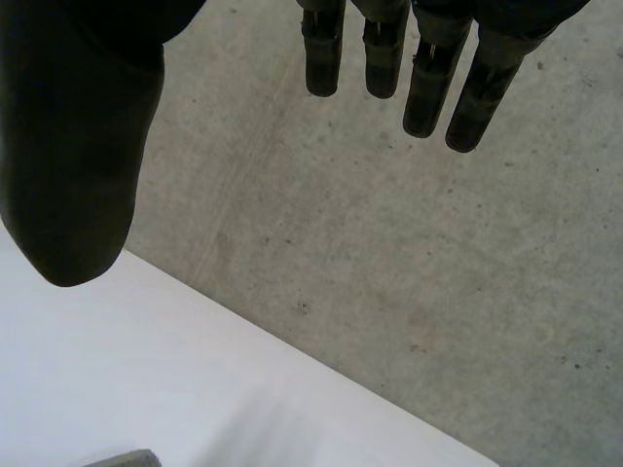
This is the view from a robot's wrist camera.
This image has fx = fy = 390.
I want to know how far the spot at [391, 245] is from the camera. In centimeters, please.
64.6 centimetres
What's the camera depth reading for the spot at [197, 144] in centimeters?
70.4 centimetres
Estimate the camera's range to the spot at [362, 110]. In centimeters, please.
63.7 centimetres
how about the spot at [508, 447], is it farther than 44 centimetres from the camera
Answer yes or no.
yes
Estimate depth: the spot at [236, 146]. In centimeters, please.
68.9 centimetres
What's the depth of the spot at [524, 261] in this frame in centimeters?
60.5 centimetres
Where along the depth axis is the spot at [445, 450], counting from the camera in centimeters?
60.1 centimetres
